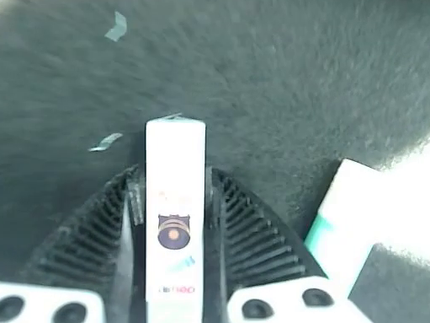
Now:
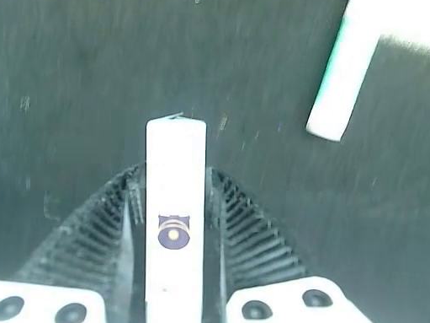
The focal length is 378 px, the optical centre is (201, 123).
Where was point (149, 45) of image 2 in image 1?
[8, 205]
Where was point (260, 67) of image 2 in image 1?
hidden
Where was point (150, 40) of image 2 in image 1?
[11, 197]
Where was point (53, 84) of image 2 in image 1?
out of view
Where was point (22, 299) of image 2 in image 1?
on the gripper
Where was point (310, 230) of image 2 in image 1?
out of view
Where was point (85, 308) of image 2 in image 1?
on the gripper
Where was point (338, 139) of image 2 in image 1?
out of view
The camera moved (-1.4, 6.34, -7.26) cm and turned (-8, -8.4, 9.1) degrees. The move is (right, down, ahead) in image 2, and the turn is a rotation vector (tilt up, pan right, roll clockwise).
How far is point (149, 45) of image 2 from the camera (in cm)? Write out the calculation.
Same point in image 1: (8, 205)
Lens distortion: small
Corrected for the turn = (8, 205) rotated by (8, 8.4, -9.1) degrees = (87, 171)
Disparity in y = 171 − 45 = 126 px
Pixels from centre = 171 − 123 = 48 px
Depth = (focal length × move down − pixels from centre × move ahead) ÷ disparity = (378 × 6.34 − 48 × (-7.26)) ÷ 126 = (2396.52 − (-348.48)) ÷ 126 = 2745 ÷ 126 = 21.8 cm
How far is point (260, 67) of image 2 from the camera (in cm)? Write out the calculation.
Same point in image 1: hidden, so can't triangulate
Depth by eye ≈ 22.1 cm
